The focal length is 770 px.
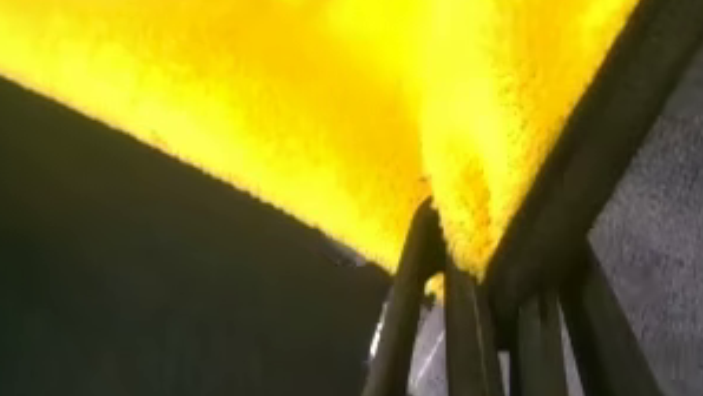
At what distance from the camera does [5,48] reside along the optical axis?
0.659 ft

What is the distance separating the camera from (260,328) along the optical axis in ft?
0.745

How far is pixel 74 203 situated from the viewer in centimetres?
25.5

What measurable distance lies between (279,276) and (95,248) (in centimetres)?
6.9

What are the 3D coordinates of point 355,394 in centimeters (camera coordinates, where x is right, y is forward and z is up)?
(0.1, 21.5, -5.6)

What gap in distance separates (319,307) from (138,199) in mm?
69

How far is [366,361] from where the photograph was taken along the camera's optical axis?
212 millimetres

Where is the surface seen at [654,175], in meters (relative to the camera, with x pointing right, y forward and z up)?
(0.068, 0.167, 0.005)

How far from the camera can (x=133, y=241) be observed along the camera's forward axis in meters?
0.245

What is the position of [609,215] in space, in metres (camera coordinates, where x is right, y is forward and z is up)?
(0.060, 0.173, -0.004)

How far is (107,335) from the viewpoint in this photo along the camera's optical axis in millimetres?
256

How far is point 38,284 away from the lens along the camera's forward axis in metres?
0.268

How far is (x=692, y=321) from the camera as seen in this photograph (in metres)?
0.165

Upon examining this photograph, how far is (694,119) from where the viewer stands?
0.162 m
